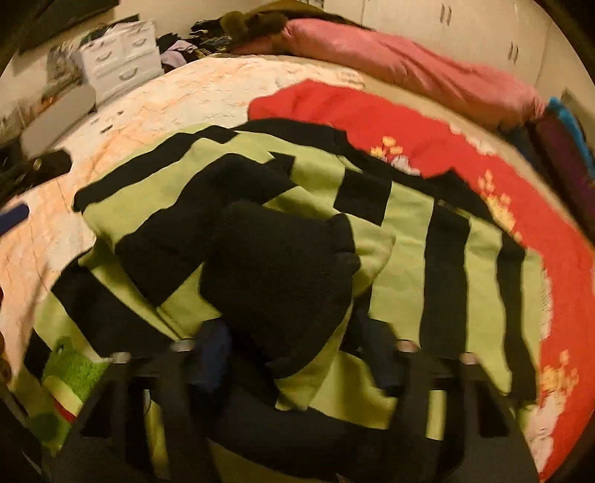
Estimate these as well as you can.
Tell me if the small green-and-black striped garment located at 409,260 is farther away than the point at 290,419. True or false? True
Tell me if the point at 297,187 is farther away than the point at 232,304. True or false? True
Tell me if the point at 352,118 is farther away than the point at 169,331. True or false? True
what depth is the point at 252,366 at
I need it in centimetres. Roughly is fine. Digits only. 10
